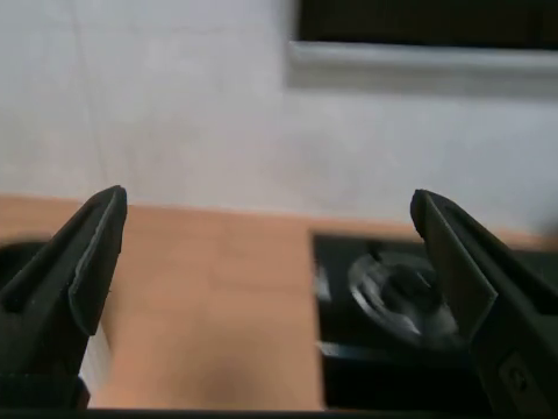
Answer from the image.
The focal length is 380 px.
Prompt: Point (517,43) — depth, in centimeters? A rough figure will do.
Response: 68

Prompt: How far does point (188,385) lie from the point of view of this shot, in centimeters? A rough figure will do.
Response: 53

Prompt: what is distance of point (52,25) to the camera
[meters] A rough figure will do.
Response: 0.73

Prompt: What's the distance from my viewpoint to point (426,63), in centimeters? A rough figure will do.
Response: 69

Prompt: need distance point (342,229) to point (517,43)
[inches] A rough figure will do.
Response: 19

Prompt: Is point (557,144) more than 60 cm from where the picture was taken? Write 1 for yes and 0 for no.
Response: 1

